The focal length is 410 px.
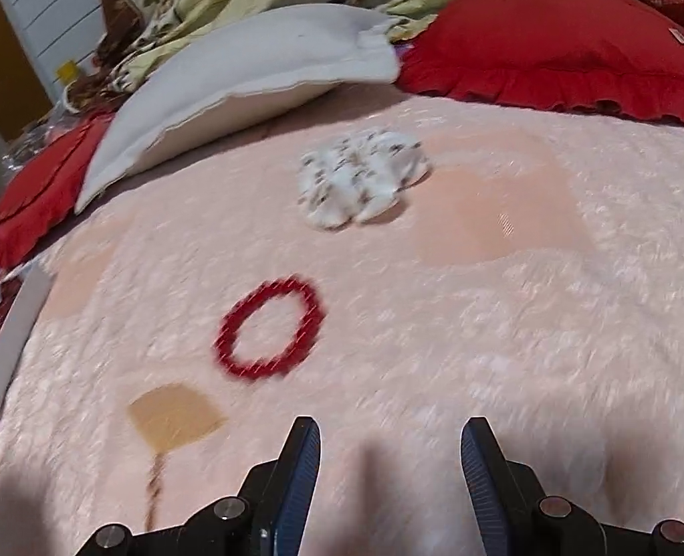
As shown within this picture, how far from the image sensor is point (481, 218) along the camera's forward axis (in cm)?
23.5

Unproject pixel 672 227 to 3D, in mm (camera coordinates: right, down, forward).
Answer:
(192, -36, 185)

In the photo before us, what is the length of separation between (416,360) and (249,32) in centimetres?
40.7

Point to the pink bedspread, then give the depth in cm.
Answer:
[614,319], 16.2 cm

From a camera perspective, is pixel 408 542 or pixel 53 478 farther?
pixel 53 478

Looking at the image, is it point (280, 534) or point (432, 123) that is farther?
point (432, 123)

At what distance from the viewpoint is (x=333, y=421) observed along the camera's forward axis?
0.175m

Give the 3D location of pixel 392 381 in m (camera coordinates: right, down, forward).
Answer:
(0.023, 0.046, 0.180)

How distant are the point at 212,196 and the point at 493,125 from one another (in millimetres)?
253

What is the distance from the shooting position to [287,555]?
2.68 inches

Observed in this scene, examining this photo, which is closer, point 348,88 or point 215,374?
point 215,374

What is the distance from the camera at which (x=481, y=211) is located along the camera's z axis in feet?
0.783

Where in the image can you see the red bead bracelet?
[271,329]

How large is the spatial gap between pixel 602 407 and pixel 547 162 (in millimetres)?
182

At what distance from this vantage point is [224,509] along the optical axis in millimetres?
72

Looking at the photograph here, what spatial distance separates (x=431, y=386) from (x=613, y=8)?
1.328 ft

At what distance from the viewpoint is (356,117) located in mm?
380

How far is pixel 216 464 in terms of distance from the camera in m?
0.178

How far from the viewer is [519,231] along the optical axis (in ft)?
0.716
